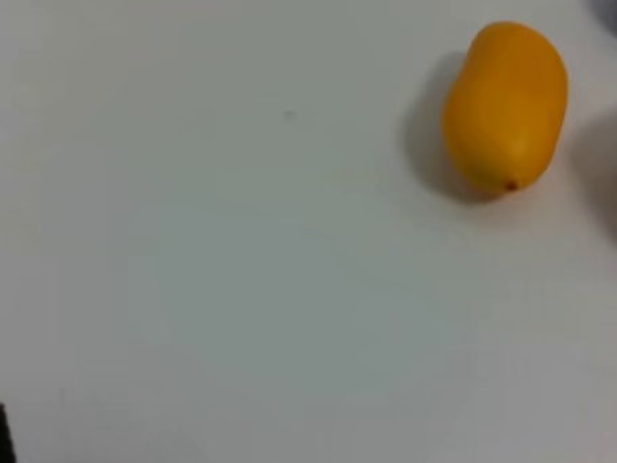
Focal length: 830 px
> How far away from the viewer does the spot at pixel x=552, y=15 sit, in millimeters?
Roughly 576 millimetres.
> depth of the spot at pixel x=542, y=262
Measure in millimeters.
Roughly 442 millimetres.
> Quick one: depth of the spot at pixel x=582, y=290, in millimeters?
Roughly 431 millimetres.
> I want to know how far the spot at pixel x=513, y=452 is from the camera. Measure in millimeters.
Roughly 374 millimetres.
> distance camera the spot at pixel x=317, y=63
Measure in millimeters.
Roughly 546 millimetres.
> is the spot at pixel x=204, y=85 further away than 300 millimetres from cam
Yes.
